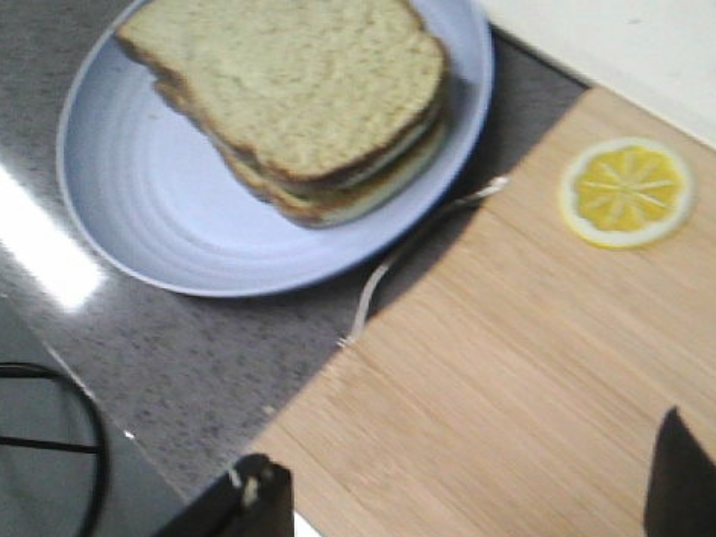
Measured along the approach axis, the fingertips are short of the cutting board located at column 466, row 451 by 17 cm.
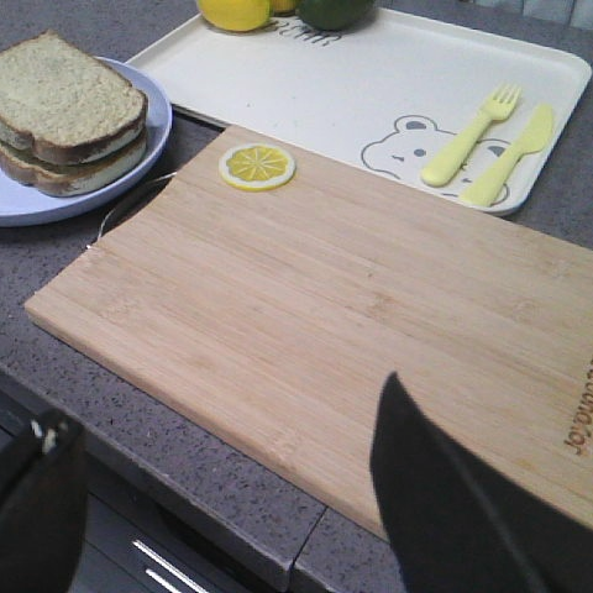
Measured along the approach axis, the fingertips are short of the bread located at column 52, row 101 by 39 cm.
